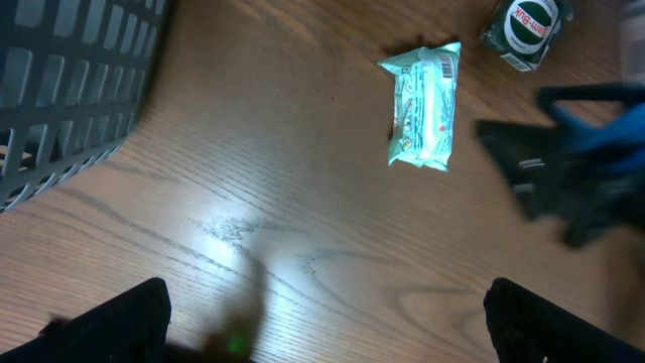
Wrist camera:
What distance is there between the surface at (412, 142) and the surface at (307, 245)? -> 15.9cm
what is distance between the surface at (460, 253) and the surface at (618, 93) -> 22.4cm
Find the distance between the surface at (201, 118) and the camera. -> 32.8cm
